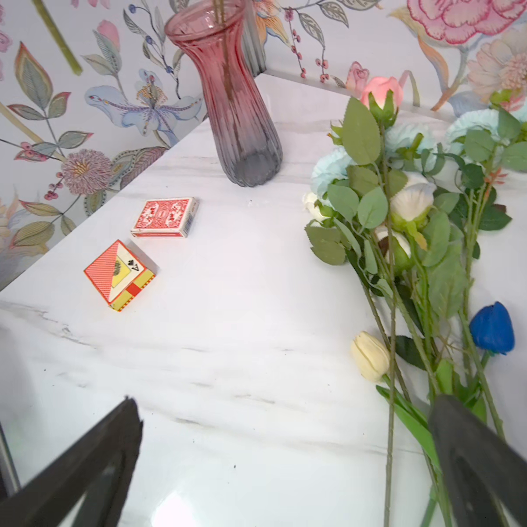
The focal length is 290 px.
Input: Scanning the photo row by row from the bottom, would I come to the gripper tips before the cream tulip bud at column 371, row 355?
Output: yes
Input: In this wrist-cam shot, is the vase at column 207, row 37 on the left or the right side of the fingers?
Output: left
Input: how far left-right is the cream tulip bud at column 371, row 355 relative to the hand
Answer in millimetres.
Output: 82 to the right
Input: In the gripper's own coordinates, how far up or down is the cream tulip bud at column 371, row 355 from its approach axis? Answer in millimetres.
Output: 120 down
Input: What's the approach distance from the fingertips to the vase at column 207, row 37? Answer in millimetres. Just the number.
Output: 324
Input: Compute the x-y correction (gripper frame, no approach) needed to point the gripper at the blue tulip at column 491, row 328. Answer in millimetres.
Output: 188 to the right, then 90 down
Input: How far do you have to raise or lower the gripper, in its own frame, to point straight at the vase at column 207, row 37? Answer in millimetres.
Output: 141 up
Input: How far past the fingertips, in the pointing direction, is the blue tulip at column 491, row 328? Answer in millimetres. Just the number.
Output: 151
